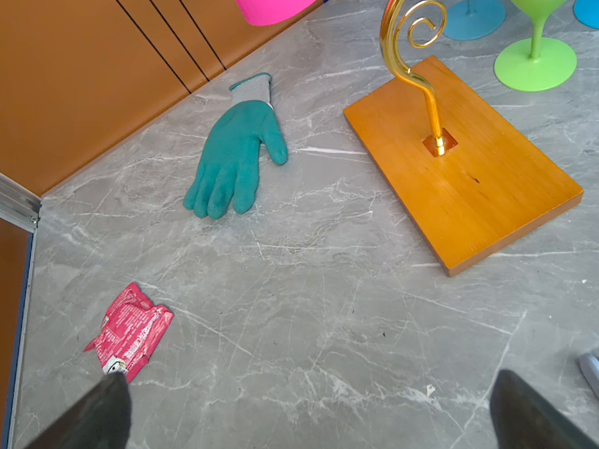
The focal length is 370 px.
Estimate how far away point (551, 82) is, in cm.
37.0
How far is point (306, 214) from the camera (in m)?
0.40
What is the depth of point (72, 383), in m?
0.40
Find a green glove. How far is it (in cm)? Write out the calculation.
Pixel: (227, 174)
Opposite edges: (214, 218), (268, 102)
Size in pixels = √((268 − 214)² + (218 − 102)²) = 128 px
Actual size ≈ 16.7 cm
Depth = focal length × actual size ÷ size in pixels = 370 × 16.7 ÷ 128 = 48.3 cm
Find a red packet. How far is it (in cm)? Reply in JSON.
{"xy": [135, 323], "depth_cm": 39.0}
